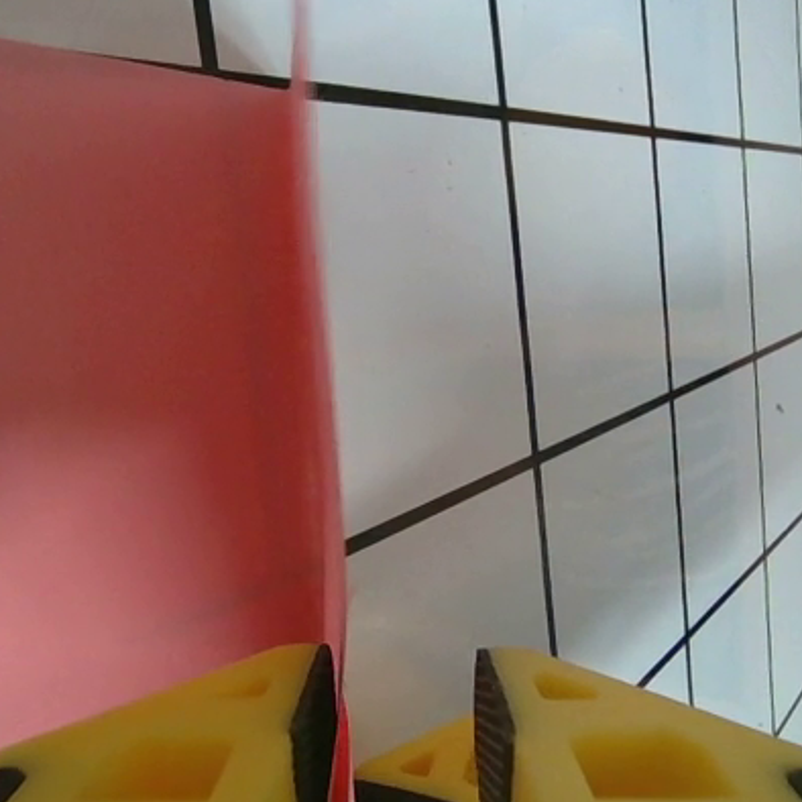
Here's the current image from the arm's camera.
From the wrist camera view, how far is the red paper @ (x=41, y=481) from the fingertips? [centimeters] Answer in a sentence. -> From the end effector fingertips to the red paper it is 7.0 cm.
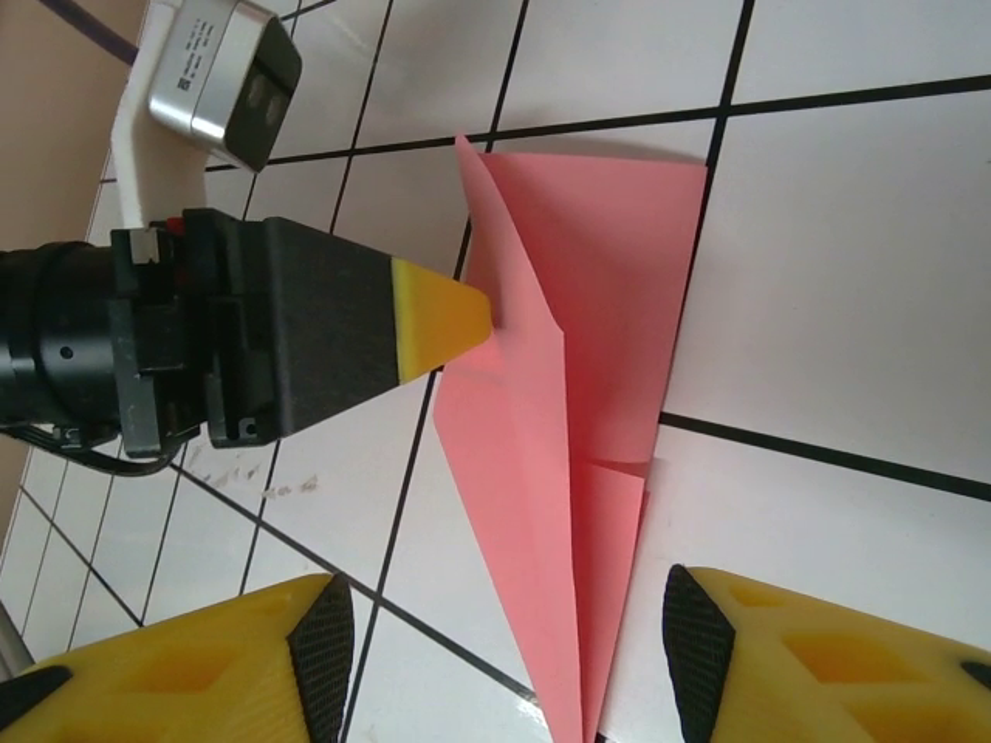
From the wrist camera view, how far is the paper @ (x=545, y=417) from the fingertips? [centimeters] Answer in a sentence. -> From the end effector fingertips to the paper it is 10.1 cm.
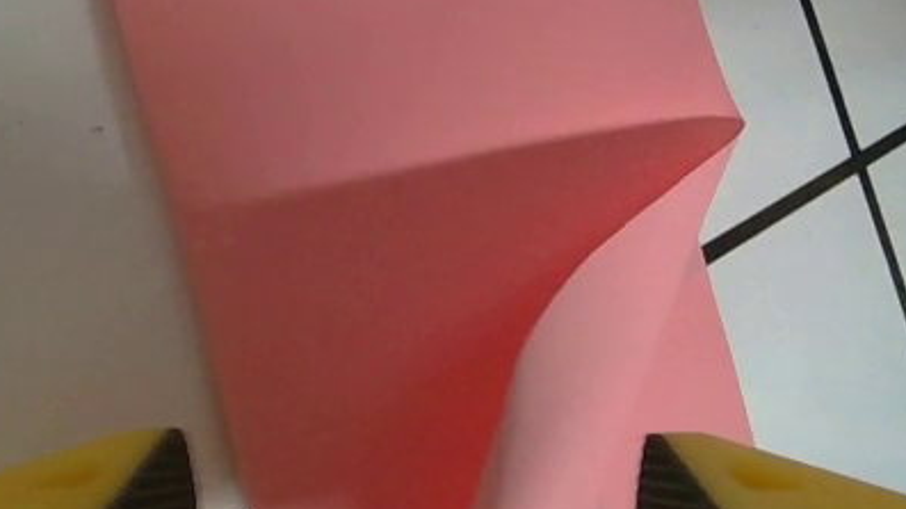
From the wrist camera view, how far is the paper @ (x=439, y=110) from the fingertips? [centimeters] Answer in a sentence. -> From the end effector fingertips to the paper it is 6.7 cm.
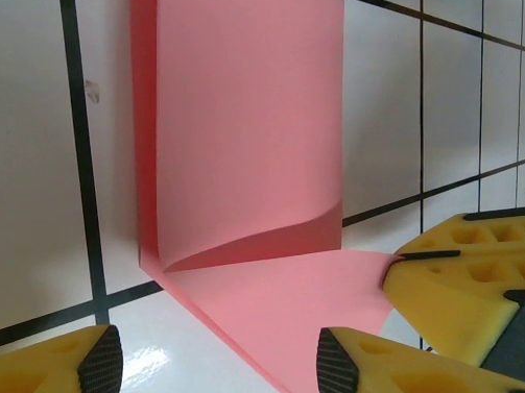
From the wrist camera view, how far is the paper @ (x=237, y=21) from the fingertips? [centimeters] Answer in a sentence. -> From the end effector fingertips to the paper it is 10.1 cm.
